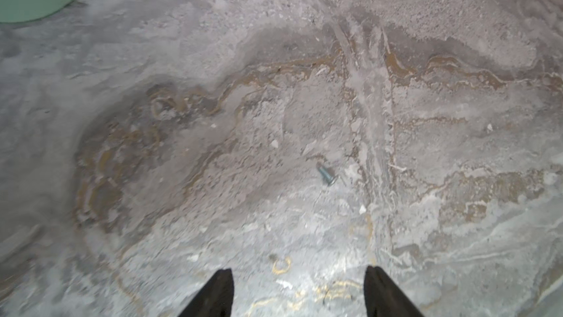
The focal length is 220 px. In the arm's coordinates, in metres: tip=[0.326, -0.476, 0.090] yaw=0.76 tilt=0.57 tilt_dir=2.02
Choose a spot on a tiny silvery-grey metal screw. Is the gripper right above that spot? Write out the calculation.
Tiny silvery-grey metal screw: pixel (329, 178)
Spot straight below the gripper: (280, 228)
Error right in the picture ≈ 0.038 m
Error up in the picture ≈ 0.034 m
Picture right, in the arm's axes = (cos(yaw), sin(yaw)) = (cos(0.76), sin(0.76)) = (0.725, 0.689)
Picture up, in the arm's axes = (-sin(yaw), cos(yaw)) = (-0.689, 0.725)
Move = error right × picture right + error up × picture up = 0.038 × (0.725, 0.689) + 0.034 × (-0.689, 0.725) = (0.004, 0.051) m
Goal = tip + move = (0.326, -0.476) + (0.004, 0.051) = (0.330, -0.425) m
Distance to move = √(0.004² + 0.051²) = 0.051 m
Lined up (within 0.02 m)? 0.051 ≥ 0.02, so no
